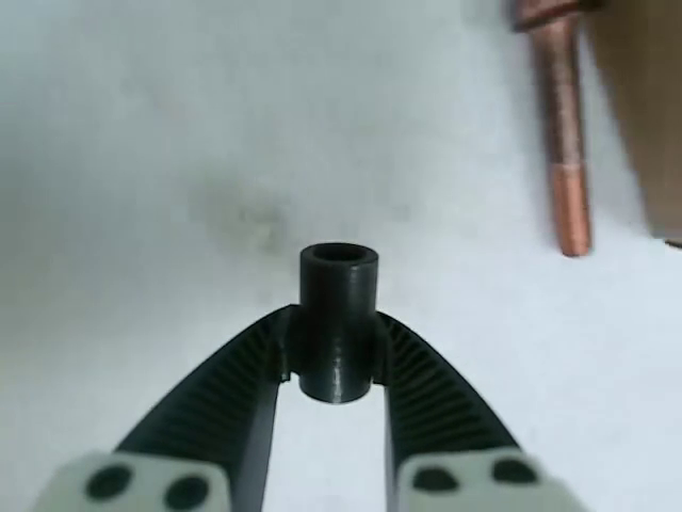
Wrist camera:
The photo places the black sleeve at <338, 309> at a depth of 119 mm.
The distance of the spot at <313, 125> from the black sleeve at <338, 309> is about 54 mm.
The scene depth at the spot at <522, 424> is 164 mm.
From where the picture was taken, the spot at <177, 232> is about 141 mm away.
The Euclidean distance from the spot at <373, 474> to the spot at <177, 232> measures 105 mm.
